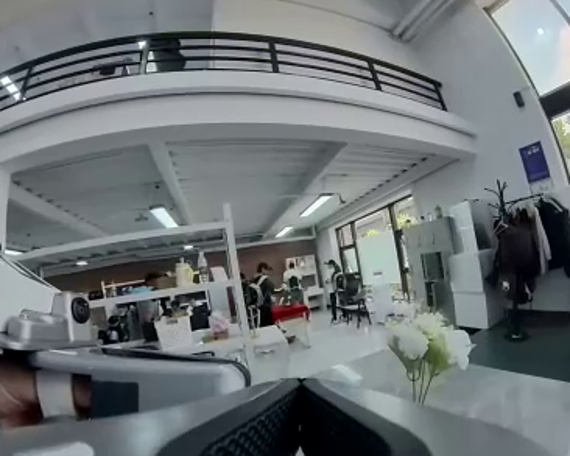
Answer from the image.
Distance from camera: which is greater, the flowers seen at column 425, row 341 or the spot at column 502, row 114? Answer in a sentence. Depth comparison of the flowers seen at column 425, row 341 and the spot at column 502, row 114: the farther is the spot at column 502, row 114.
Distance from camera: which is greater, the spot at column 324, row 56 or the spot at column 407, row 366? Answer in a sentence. Depth comparison of the spot at column 324, row 56 and the spot at column 407, row 366: the farther is the spot at column 324, row 56.
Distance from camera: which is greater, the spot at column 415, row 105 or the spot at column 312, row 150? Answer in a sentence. Depth comparison of the spot at column 415, row 105 and the spot at column 312, row 150: the farther is the spot at column 312, row 150.
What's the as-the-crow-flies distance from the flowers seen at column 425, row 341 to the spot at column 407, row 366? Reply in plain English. Straight-line distance, the flowers seen at column 425, row 341 to the spot at column 407, row 366: 0.06 m.
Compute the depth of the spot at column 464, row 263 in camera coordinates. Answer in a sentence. Relative to the camera, the spot at column 464, row 263 sits at a depth of 2.49 m.
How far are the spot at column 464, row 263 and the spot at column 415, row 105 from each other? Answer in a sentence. The spot at column 464, row 263 and the spot at column 415, row 105 sit about 2.02 m from each other.
